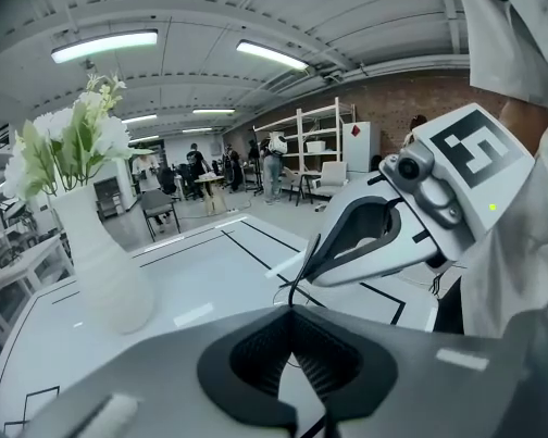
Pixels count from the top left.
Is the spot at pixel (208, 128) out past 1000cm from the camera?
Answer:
No
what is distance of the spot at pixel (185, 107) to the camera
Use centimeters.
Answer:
410.6cm
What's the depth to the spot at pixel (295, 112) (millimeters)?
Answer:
4152mm
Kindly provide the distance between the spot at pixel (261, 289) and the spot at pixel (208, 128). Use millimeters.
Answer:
6522mm
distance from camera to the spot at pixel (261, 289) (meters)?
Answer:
0.253m
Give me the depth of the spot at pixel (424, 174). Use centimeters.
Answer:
9.0cm
